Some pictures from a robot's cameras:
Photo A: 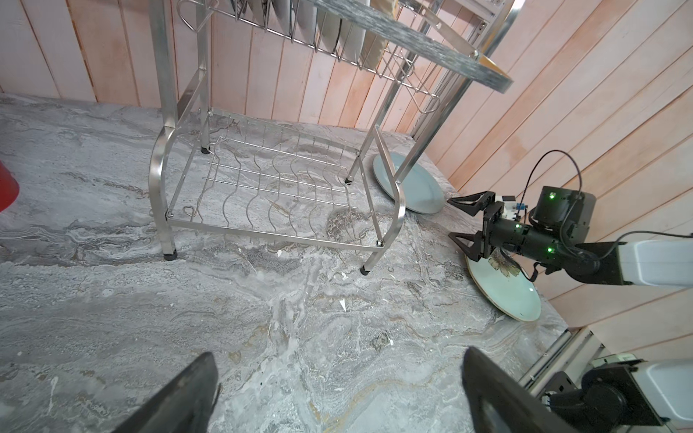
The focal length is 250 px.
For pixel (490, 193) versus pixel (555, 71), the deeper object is pixel (555, 71).
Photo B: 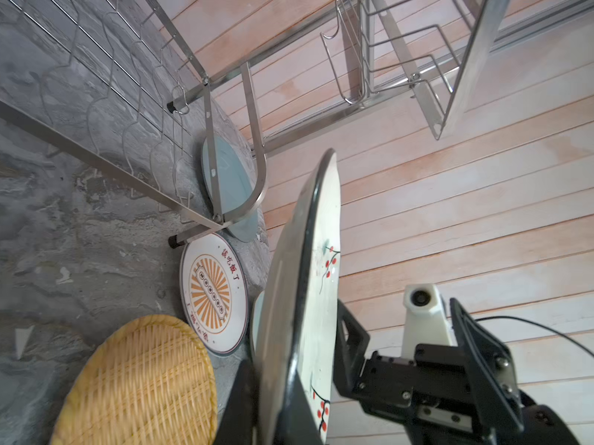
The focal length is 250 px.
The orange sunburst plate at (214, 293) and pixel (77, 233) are 20.7 cm apart.
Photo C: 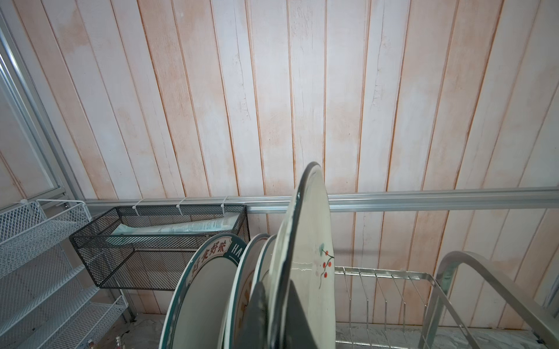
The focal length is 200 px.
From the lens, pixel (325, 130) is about 42.1 cm away.
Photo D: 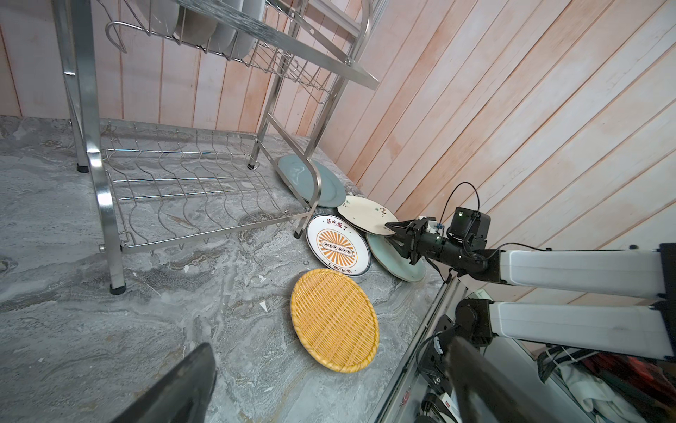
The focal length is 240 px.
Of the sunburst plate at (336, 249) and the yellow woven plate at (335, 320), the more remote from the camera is the sunburst plate.
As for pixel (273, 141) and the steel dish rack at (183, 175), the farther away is pixel (273, 141).
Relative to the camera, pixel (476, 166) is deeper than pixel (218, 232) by 35.7 cm.
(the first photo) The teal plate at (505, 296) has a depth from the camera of 56.6 cm.
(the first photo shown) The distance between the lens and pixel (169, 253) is 32.7 cm.
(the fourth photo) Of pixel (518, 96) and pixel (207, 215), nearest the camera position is pixel (207, 215).
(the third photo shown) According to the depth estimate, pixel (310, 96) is 40.3 cm from the camera.
